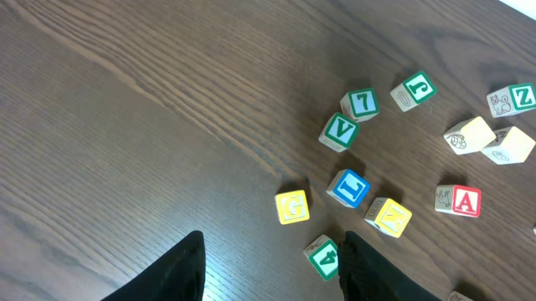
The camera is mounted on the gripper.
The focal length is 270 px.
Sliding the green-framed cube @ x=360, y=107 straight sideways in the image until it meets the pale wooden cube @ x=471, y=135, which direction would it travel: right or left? Right.
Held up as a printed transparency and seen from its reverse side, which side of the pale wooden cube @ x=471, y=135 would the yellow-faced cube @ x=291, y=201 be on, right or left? Right.
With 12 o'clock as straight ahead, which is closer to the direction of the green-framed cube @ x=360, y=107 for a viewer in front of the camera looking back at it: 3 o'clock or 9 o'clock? 9 o'clock.
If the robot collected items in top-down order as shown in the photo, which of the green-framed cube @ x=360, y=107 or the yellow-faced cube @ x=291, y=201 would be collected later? The yellow-faced cube.
